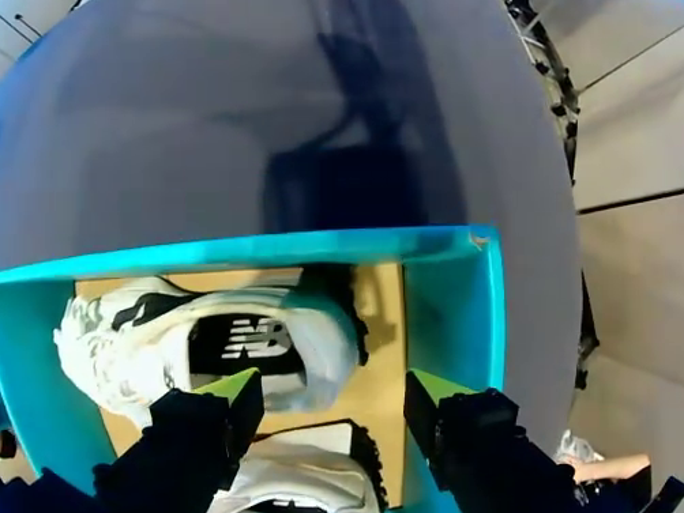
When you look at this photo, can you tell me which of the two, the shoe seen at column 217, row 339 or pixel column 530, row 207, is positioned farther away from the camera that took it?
pixel column 530, row 207
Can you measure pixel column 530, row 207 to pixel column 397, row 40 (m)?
0.239 m
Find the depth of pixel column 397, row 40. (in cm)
25.8 cm
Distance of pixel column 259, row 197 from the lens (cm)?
24.3 cm
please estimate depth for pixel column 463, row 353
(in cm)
13.1 cm
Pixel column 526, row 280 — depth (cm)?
25.5 cm
